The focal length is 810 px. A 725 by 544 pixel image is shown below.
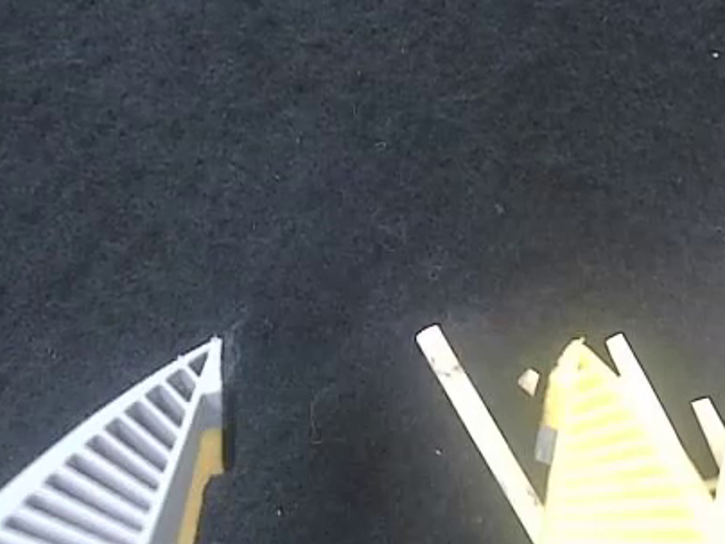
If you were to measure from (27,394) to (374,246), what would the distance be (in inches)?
3.18

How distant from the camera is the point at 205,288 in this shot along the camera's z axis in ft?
0.585

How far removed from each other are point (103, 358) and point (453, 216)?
0.085 metres

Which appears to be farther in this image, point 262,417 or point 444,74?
point 444,74

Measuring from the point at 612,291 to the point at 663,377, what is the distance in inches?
0.86

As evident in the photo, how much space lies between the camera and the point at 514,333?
18.6 centimetres

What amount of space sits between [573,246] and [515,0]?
70mm

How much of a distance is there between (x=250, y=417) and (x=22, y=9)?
114mm

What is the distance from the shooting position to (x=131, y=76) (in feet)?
0.633

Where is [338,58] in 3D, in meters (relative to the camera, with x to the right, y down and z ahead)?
(-0.006, -0.054, 0.203)

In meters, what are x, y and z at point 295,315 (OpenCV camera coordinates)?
(-0.015, 0.009, 0.179)

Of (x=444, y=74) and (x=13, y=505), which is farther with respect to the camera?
(x=444, y=74)

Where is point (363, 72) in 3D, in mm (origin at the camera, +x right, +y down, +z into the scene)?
(0, -50, 203)

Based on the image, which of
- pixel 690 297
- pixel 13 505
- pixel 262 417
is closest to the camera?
pixel 13 505

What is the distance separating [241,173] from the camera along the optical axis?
189mm

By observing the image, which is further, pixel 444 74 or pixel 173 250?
pixel 444 74

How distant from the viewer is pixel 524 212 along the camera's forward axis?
19.6 centimetres

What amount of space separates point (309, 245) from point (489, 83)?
0.065 meters

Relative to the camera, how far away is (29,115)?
186mm

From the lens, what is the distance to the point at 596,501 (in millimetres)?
105

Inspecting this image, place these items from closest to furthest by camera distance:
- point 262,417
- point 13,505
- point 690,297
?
1. point 13,505
2. point 262,417
3. point 690,297

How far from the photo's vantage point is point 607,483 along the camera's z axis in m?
0.108

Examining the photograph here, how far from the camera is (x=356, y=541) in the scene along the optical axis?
6.52 inches
